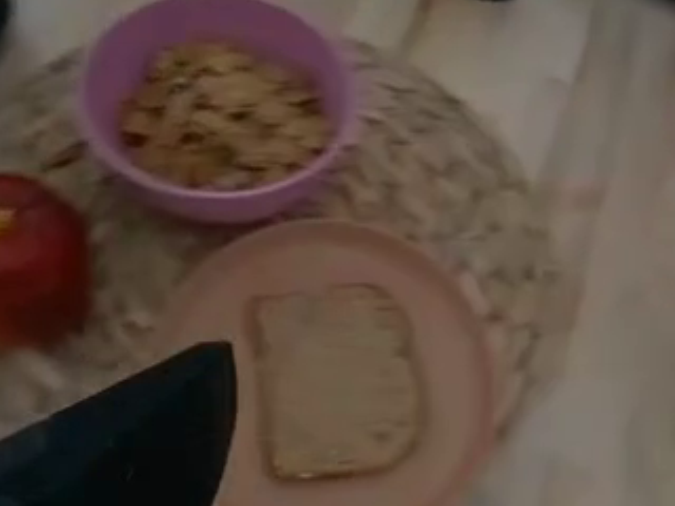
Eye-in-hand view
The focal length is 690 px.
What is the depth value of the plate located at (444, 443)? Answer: around 37.1 cm
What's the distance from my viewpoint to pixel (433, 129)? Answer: around 49.0 cm
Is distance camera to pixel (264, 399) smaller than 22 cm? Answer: no
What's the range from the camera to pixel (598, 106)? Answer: around 53.8 cm
